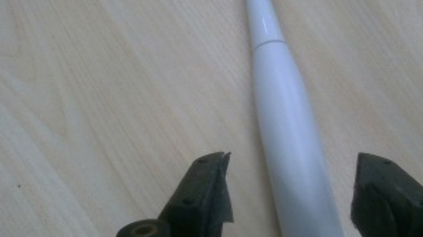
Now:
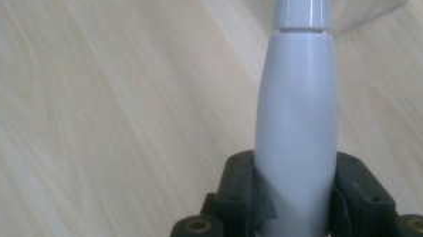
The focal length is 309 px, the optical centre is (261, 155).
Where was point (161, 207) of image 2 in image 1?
[172, 136]
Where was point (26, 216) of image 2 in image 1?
out of view
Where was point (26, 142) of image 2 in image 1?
out of view
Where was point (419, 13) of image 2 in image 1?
out of view
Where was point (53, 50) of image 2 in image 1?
out of view
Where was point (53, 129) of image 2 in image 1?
[24, 47]
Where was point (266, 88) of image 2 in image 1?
moved
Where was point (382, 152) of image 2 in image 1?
out of view
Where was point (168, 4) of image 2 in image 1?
out of view
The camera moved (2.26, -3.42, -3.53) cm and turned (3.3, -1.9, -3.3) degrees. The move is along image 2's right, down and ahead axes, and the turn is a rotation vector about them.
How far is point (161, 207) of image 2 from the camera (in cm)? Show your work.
Match in image 1: (172, 136)
Lens distortion: small
Without the rotation = (172, 136) rotated by (-3.3, 1.9, 3.3) degrees = (184, 149)
Parallax in y = 149 - 207 = -58 px
Pixels from centre = 149 - 155 = -6 px
Depth = (focal length × move down - pixels from centre × move ahead) / parallax = (309 × (-3.42) - (-6) × (-3.53)) / (-58) = (-1056.78 - 21.18) / (-58) = -1077.96 / (-58) = 18.6 cm
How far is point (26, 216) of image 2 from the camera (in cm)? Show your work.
Match in image 1: out of view, so can't triangulate
Estimated depth ≈ 17.9 cm
